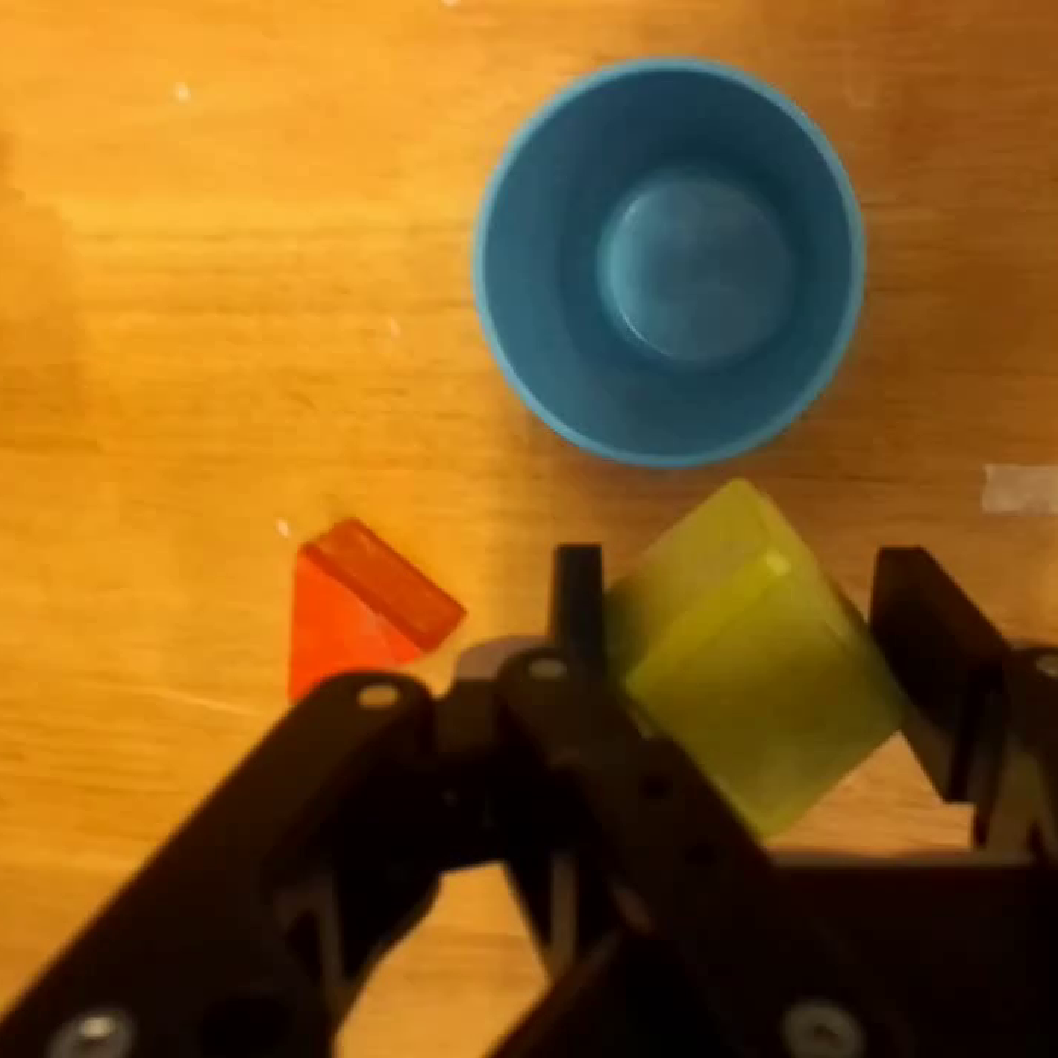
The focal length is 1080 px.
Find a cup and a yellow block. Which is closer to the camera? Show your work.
Cup: pixel (544, 318), depth: about 27.1 cm
Yellow block: pixel (760, 684), depth: about 14.7 cm
Comparison: 14.7 < 27.1
Closer: yellow block
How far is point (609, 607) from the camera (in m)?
0.160
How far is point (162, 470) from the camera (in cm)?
36.0
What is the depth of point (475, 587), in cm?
34.4
